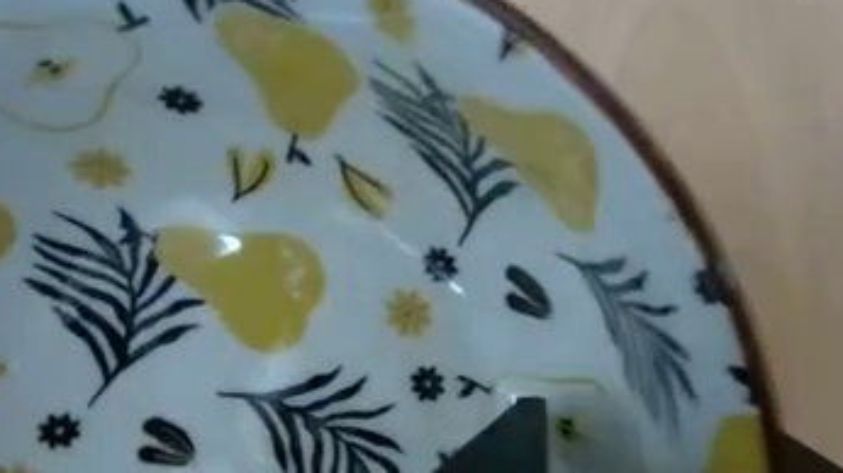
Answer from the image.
Need the vertical delta between the gripper's pointing axis and the patterned bowl at <205, 206> in gripper coordinates. [cm] Reply in plain English.
2.8 cm up relative to the gripper axis.
For alignment with the patterned bowl at <205, 206>, what lateral step should the arm take in cm? Reply in plain English.
5.8 cm to the left or so.
Looking at this photo, what's the depth of the patterned bowl at <205, 206> in cm? Reply in plain English.
Estimated at 11.7 cm.
